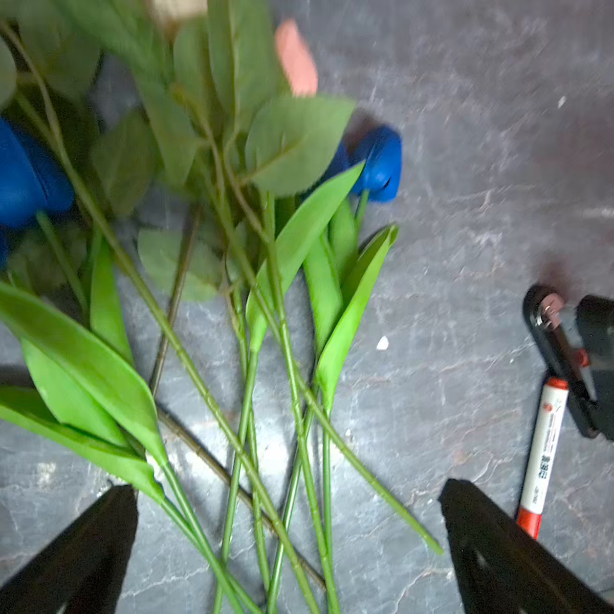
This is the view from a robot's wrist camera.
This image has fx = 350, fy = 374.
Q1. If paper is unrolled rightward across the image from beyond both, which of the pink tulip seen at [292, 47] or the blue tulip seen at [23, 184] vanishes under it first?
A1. The blue tulip.

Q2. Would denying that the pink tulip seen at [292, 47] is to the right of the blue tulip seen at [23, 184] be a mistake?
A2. Yes.

